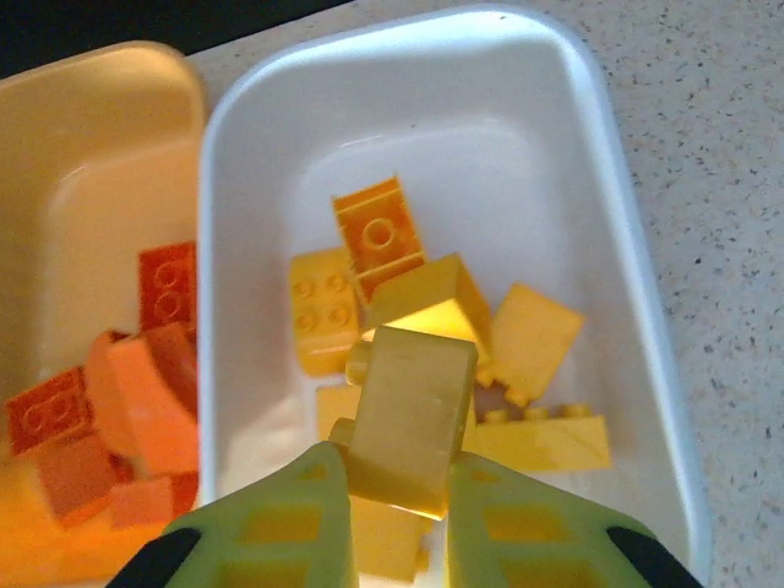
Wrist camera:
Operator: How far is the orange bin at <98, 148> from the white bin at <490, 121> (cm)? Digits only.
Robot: 22.7
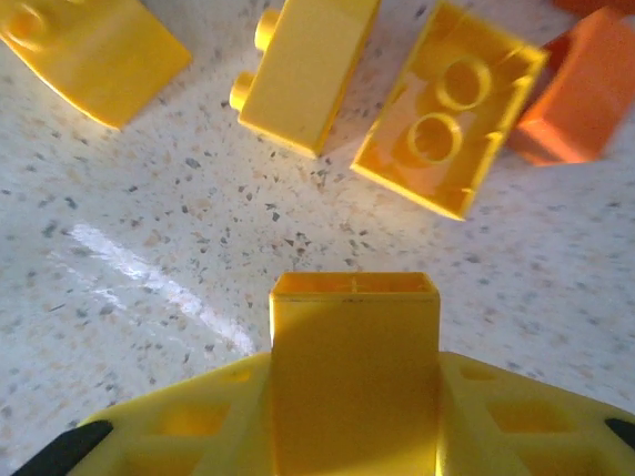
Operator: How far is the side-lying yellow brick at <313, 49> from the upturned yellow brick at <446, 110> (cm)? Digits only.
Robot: 3.8
